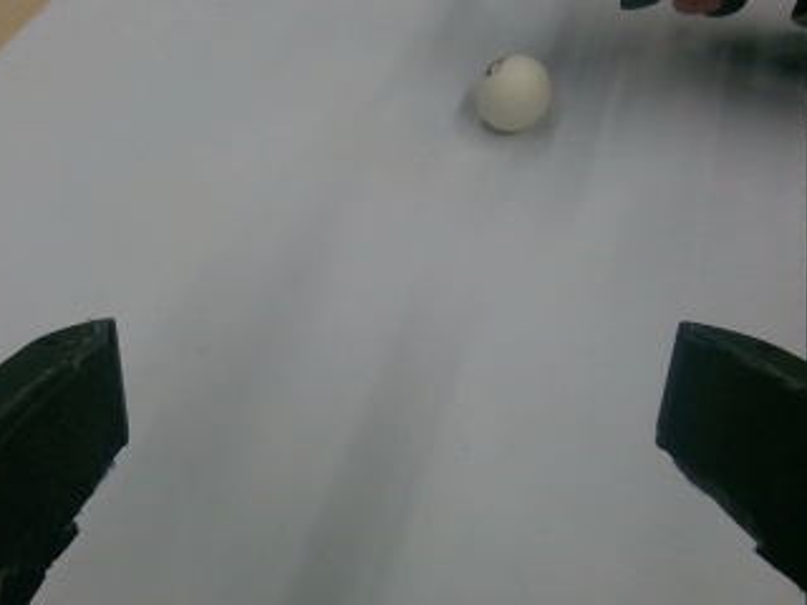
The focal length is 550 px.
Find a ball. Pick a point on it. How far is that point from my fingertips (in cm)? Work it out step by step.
Where the fingertips would meet: pixel (389, 339), depth ≈ 11.4 cm
Ball: pixel (513, 89), depth ≈ 28.9 cm
Forward = object depth - fingertip depth = 28.9 - 11.4 = 17.5 cm
Right of the fingertips ≈ 8.0 cm
Down from the fingertips ≈ -12.0 cm
Distance = √(forward² + right² + down²) = √(17.5² + 8.0² + (-12.0)²) = 22.7 cm
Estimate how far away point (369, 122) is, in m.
0.333
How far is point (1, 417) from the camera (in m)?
0.061
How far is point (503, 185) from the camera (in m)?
0.303
